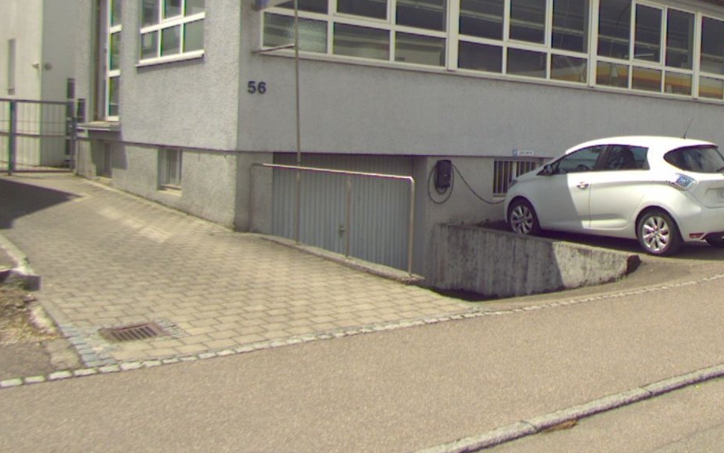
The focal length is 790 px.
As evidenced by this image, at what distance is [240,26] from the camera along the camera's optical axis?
10.8 metres

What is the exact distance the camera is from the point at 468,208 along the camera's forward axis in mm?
13137

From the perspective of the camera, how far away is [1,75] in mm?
25328

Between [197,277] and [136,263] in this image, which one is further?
[136,263]

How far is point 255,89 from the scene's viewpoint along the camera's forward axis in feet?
35.9

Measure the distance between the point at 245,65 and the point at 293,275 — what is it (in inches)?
149

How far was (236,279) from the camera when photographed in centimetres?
794

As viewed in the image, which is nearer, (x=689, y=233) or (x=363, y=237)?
(x=689, y=233)

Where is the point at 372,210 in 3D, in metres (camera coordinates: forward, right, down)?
(12.59, 0.19, -0.25)

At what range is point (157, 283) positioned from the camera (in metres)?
7.75

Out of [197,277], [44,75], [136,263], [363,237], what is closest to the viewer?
[197,277]

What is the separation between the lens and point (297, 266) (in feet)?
28.2

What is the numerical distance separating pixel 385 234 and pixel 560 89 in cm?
427

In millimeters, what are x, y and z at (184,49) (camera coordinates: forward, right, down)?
(12739, -2729, -2684)

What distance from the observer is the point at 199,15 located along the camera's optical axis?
1210 centimetres

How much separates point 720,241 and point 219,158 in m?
7.23

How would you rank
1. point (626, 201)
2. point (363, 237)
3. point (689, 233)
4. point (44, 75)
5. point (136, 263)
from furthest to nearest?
point (44, 75)
point (363, 237)
point (626, 201)
point (689, 233)
point (136, 263)

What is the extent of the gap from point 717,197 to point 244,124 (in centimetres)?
637

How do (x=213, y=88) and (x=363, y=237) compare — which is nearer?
(x=213, y=88)

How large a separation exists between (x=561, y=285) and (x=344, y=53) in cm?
455

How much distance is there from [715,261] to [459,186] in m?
4.79

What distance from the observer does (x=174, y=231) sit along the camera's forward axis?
35.7ft

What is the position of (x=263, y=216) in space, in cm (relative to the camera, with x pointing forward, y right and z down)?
(1127, -132, -14)
